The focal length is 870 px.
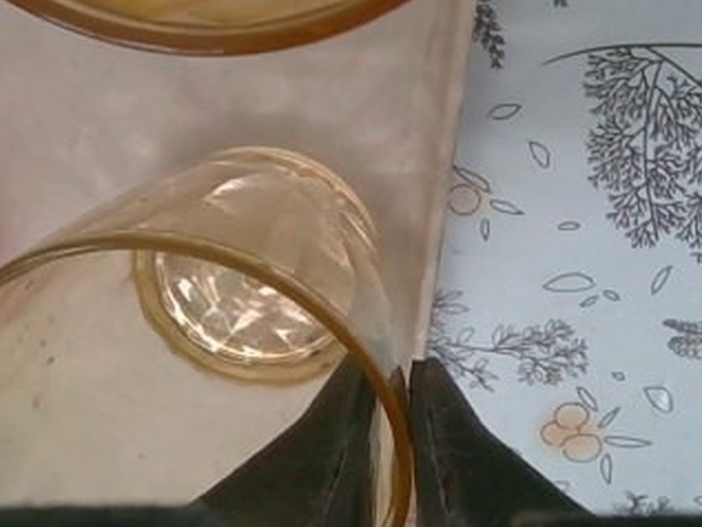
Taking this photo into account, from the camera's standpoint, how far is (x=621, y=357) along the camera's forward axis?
0.205 m

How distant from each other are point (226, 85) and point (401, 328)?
68 millimetres

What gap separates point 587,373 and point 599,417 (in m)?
0.013

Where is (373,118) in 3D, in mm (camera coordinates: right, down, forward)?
(5, -31, 185)

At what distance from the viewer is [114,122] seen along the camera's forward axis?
0.192m

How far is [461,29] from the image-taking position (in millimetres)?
177

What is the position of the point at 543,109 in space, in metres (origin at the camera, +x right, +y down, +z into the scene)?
(0.042, -0.033, 0.185)

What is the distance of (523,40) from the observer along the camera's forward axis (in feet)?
0.591

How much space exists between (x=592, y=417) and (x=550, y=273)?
0.040 meters

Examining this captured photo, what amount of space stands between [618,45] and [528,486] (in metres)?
0.120

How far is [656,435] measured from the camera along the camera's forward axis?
0.697ft

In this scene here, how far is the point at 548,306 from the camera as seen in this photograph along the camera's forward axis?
202mm

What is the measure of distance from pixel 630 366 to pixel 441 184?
0.214ft

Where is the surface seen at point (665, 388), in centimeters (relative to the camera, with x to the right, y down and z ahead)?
(7.7, 3.0, 20.7)

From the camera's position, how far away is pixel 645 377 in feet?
0.678

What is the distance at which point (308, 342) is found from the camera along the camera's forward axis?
0.190 metres

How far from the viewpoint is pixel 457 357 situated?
0.686 ft

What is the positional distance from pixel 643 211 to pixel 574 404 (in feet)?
0.168
